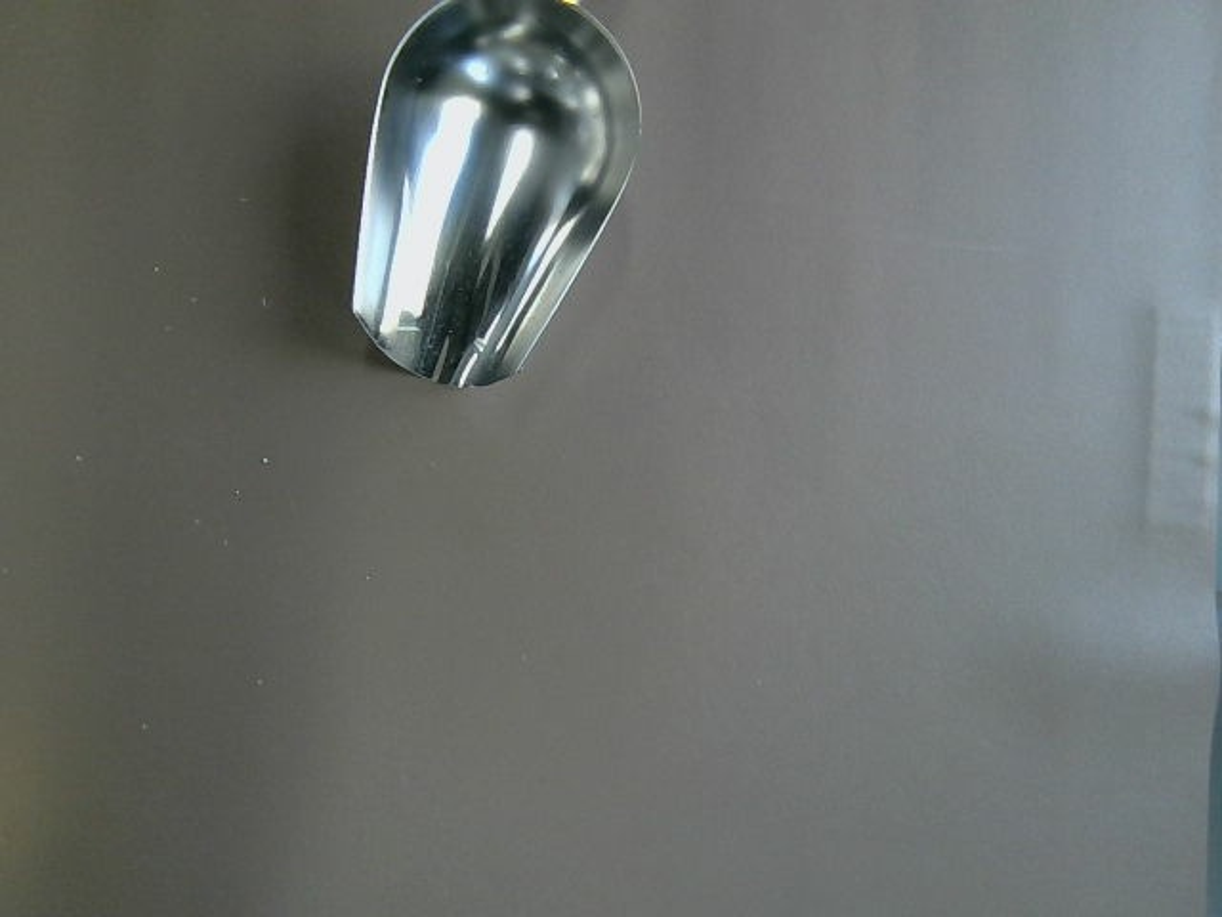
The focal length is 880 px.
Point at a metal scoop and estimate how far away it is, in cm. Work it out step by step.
Position in the image: (506, 125)
Opposite edges: (370, 165), (609, 213)
Size in the image = sqrt((609 - 370)^2 + (213 - 165)^2) = 244 px
Physical size ≈ 9.2 cm
Depth = focal length * physical size / size in the image = 880 * 9.2 / 244 = 33.2 cm
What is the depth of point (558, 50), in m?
0.337
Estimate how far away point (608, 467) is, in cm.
36.3
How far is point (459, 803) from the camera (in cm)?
34.8
